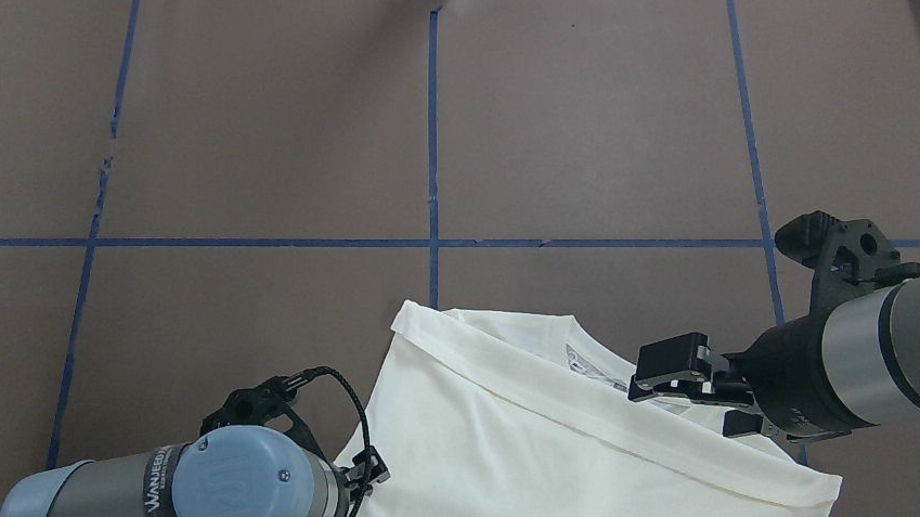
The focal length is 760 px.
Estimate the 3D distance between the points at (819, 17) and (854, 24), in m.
0.047
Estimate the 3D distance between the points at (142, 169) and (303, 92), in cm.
22.4
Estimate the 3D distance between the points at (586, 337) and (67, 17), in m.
0.811
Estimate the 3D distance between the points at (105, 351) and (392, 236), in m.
0.349
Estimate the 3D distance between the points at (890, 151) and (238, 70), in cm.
83.3
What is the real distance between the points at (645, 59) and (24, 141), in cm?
79.7
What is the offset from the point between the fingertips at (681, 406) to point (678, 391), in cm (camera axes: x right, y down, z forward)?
-2.1, -1.7, -6.4
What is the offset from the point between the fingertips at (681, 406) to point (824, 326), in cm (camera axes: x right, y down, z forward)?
3.4, -6.3, -16.5
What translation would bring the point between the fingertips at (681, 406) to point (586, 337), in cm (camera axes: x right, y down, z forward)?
-3.1, -5.5, 24.8
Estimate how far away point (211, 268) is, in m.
0.888
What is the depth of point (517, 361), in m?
0.831
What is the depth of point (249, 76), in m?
0.981
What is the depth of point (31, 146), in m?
0.937
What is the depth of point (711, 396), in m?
0.527
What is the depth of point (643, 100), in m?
0.977
